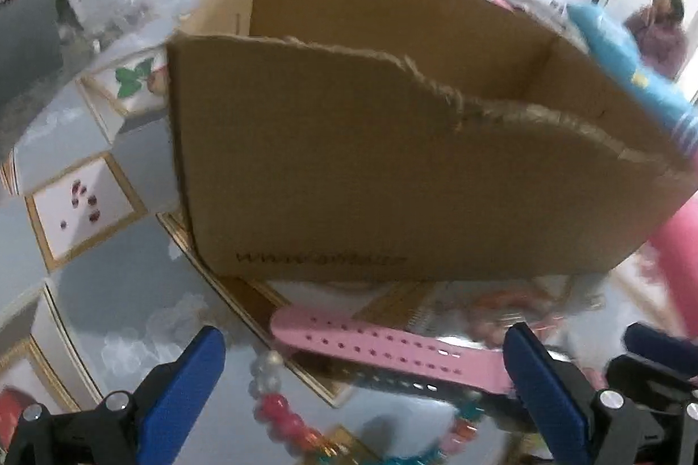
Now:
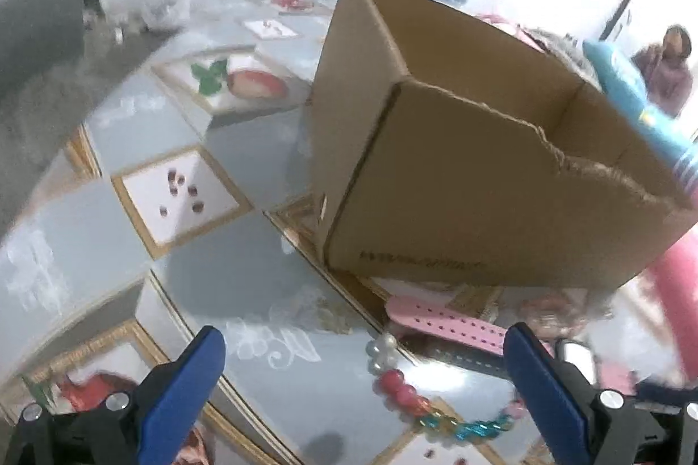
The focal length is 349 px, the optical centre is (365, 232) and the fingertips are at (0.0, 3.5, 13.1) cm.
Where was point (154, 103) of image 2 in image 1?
[73, 114]
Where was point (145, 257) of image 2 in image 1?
[43, 273]
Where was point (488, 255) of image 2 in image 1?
[410, 245]
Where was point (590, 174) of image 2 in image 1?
[520, 123]
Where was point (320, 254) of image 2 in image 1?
[199, 258]
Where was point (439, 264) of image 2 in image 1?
[339, 261]
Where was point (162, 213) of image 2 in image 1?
[62, 226]
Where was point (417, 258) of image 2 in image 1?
[307, 255]
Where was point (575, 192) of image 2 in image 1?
[510, 153]
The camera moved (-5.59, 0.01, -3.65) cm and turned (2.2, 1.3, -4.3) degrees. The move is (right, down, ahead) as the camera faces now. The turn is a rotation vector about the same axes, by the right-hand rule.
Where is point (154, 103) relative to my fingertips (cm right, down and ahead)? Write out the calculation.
Match in image 1: (73, 114)
Lens distortion: too large to triangulate
Depth by eye ≈ 22.1 cm
Right of the camera ≈ -16.4 cm
Down from the camera ≈ -10.1 cm
Offset = (right, down, depth) - fingertips = (-16.4, -10.1, 22.1) - (0.0, 3.5, 13.1) = (-16.4, -13.6, 9.0) cm
Between the fingers? no
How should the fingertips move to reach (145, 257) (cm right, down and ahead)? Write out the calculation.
Match in image 1: (43, 273)
Lens distortion: too large to triangulate
Depth by eye ≈ 15.1 cm
Right of the camera ≈ -11.2 cm
Down from the camera ≈ 1.2 cm
Offset = (right, down, depth) - fingertips = (-11.2, 1.2, 15.1) - (0.0, 3.5, 13.1) = (-11.2, -2.3, 2.0) cm
Between the fingers? no
